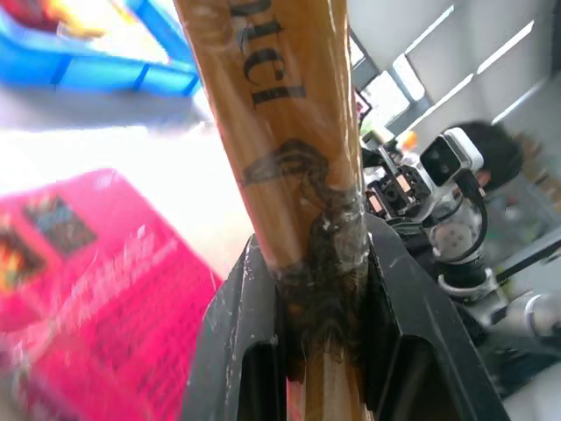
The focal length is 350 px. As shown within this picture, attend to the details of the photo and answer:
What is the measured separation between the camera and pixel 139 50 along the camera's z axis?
424 millimetres

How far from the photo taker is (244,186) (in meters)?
0.058

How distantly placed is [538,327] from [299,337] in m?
0.432

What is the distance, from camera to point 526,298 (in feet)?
1.328

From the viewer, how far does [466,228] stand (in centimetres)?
40.0

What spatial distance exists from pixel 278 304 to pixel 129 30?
0.489 meters

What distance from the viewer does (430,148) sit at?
38.2cm

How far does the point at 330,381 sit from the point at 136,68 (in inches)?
16.84

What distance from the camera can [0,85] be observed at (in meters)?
0.284

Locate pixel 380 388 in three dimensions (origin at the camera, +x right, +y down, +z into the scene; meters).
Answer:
(0.019, 0.033, 0.064)

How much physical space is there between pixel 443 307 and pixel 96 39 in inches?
16.53

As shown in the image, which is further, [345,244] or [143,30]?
[143,30]

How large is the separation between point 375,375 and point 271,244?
32mm

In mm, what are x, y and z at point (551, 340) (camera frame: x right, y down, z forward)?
(293, 140, 368)

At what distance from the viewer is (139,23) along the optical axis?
0.473 meters

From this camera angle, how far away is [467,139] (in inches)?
14.49

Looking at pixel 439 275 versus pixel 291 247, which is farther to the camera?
pixel 439 275

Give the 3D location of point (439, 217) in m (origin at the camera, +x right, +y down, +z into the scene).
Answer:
(0.185, 0.006, 0.400)

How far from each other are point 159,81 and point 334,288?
46.5 cm

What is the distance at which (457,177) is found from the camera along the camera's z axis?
369 millimetres
